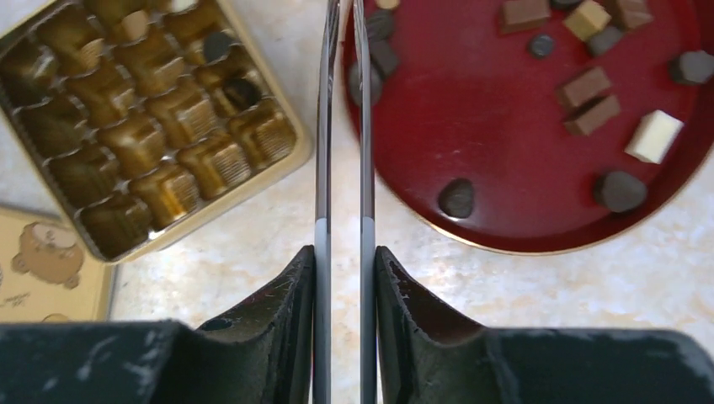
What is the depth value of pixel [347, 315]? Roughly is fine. 32 cm.
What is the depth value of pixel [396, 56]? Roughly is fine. 28 cm.
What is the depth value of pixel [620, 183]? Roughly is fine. 28 cm.
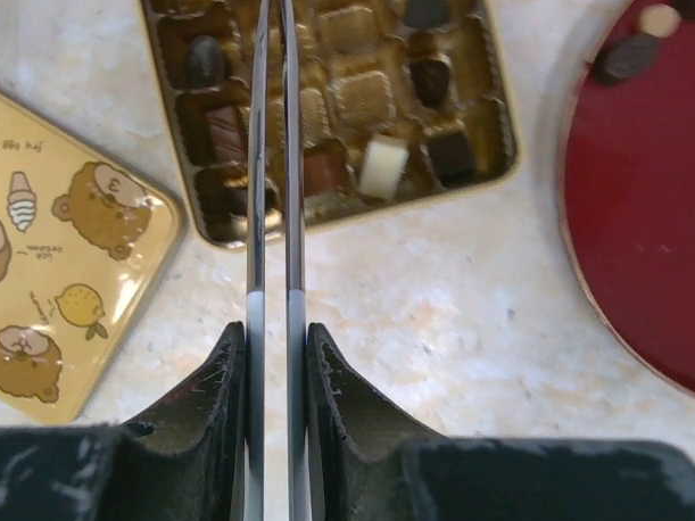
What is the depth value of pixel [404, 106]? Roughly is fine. 29 cm.
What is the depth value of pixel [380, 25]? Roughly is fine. 28 cm.
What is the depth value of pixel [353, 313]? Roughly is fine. 33 cm.
